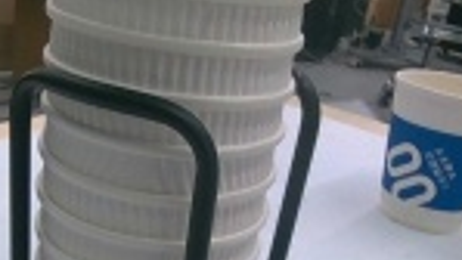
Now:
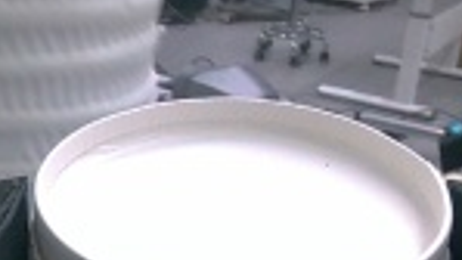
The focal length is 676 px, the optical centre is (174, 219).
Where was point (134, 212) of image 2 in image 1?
out of view
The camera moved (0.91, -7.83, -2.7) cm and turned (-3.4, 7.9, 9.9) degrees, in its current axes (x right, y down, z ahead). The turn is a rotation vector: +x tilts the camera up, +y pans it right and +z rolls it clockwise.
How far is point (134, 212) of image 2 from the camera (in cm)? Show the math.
Match in image 1: out of view, so can't triangulate
Depth by eye ~ 8.5 cm
